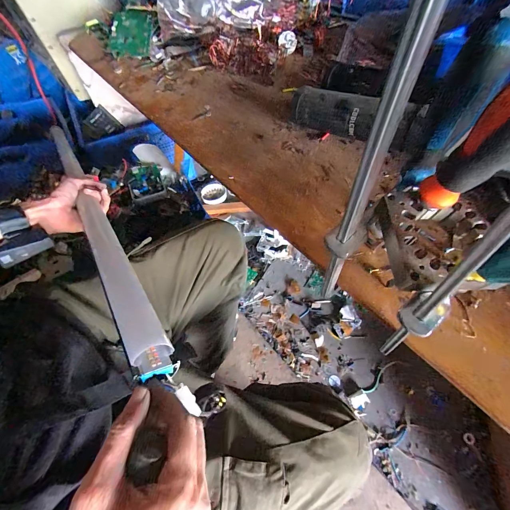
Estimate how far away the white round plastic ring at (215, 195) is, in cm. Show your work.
Opposite edges: (200, 193), (227, 193)
Actual size ≈ 13.1 cm
Size in the image = 227 - 200 = 27 px
Focal length ≈ 280 px
Depth = focal length · actual size / size in the image = 280 · 13.1 / 27 = 135.9 cm
